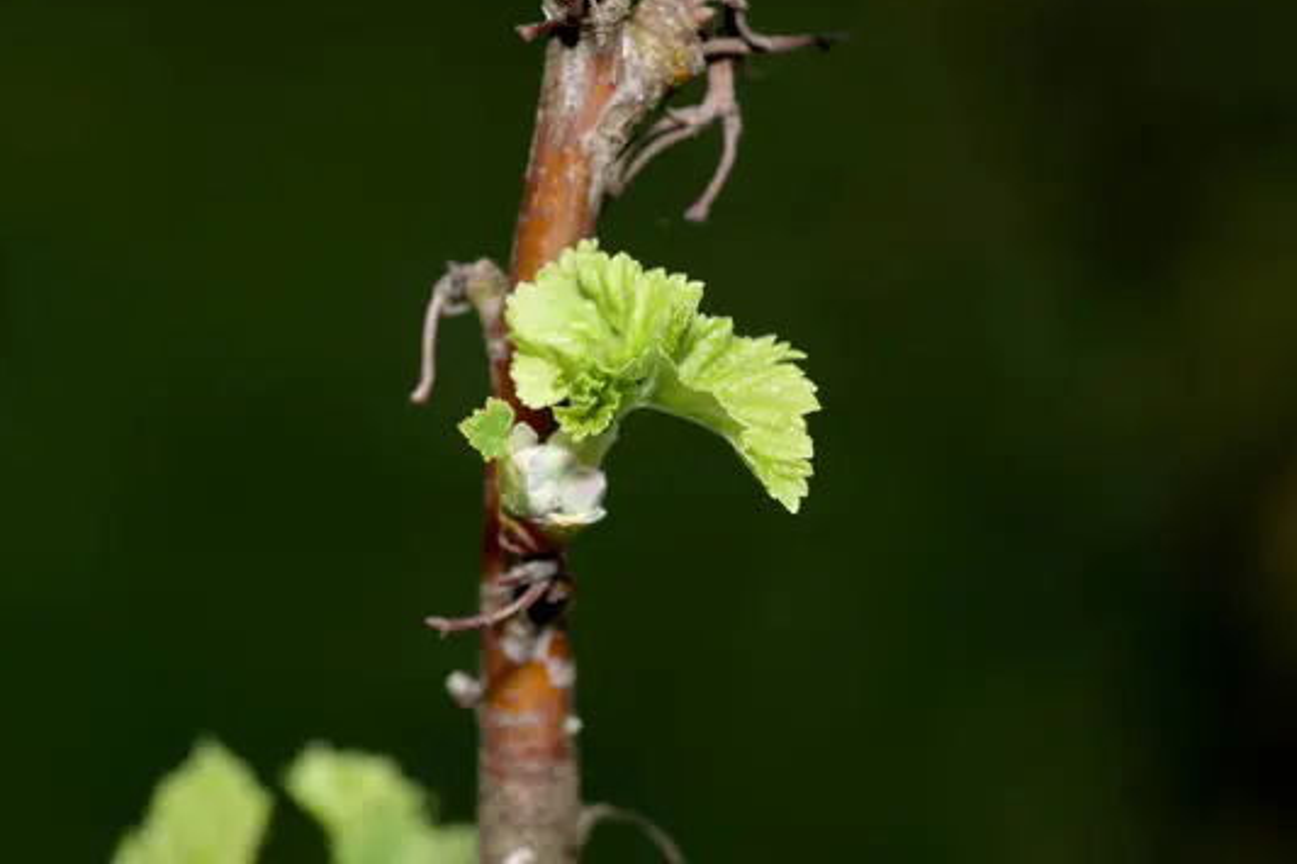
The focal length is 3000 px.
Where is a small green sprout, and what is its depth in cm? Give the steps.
Pixel: (631, 368)
Edge pixels: (514, 366), (818, 405)
Size in the image = sqrt((818 - 514)**2 + (405 - 366)**2) = 306 px
True size ~ 2.2 cm
Depth = focal length * true size / size in the image = 3000 * 2.2 / 306 = 21.6 cm
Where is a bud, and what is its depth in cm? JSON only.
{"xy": [551, 485], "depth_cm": 22.6}
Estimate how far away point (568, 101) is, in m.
0.227
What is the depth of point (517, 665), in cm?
23.8
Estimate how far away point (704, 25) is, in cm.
23.5
